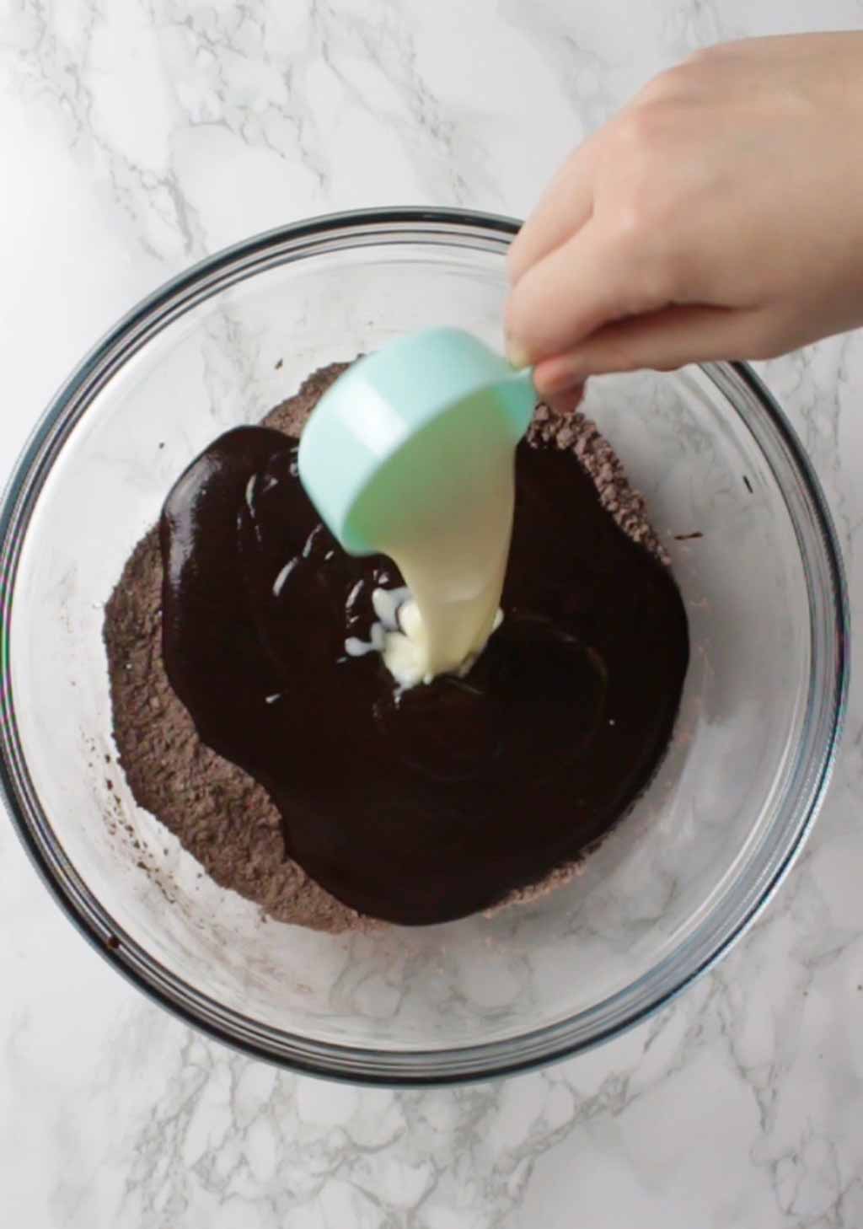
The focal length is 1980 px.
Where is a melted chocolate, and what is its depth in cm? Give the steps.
Location: (445, 737)
Opposite edges: (165, 593), (656, 767)
Span in pixels = sqrt((656 - 165)^2 + (767 - 593)^2) = 521 px
True span: about 15.7 cm
Depth = focal length * true span / span in pixels = 1980 * 15.7 / 521 = 59.7 cm
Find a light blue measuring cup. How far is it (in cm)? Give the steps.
Location: (407, 432)
Opposite edges: (316, 505), (503, 358)
Span in pixels = sqrt((503 - 316)^2 + (505 - 358)^2) = 238 px
True span: about 5.8 cm
Depth = focal length * true span / span in pixels = 1980 * 5.8 / 238 = 48.3 cm
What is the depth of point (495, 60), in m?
0.640
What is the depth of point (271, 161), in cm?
63.4
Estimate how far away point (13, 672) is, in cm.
61.5
